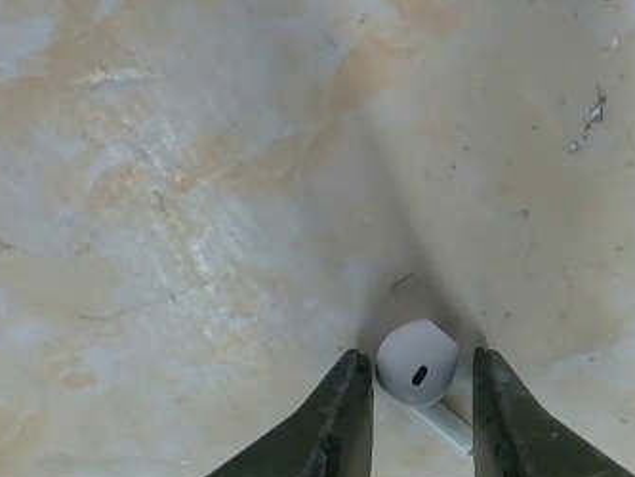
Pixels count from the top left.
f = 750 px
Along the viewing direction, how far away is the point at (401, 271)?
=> about 14.2 cm
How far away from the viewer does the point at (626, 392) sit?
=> about 14.4 cm
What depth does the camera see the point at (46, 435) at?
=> about 17.0 cm
